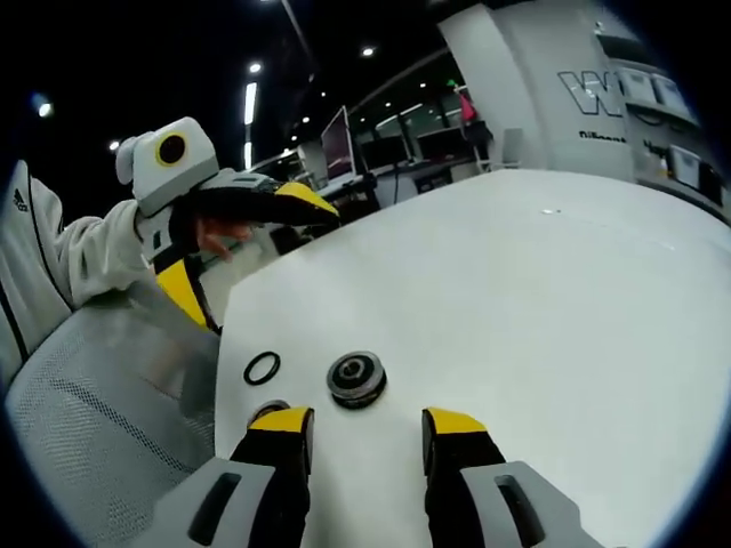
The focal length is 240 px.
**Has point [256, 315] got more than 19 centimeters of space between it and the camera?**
Yes

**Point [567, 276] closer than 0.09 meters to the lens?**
No

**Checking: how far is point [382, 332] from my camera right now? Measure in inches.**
8.7 inches

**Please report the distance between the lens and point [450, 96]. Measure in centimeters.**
243.2 centimeters

